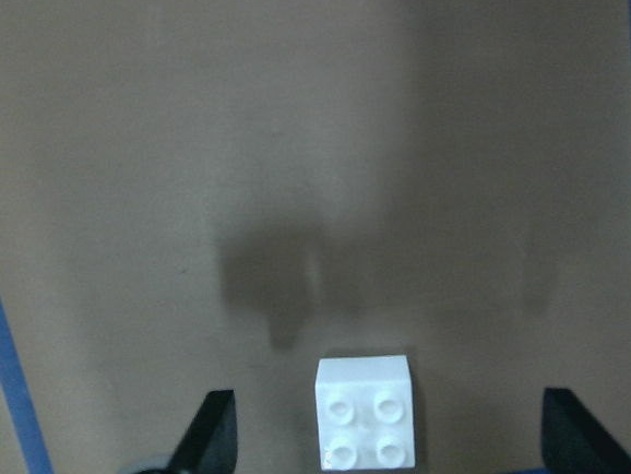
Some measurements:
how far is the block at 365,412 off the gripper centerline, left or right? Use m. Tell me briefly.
It comes to 0.008 m to the left.
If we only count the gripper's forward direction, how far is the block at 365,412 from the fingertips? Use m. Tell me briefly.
0.012 m or so.
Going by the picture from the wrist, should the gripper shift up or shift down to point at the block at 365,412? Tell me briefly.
It's down.
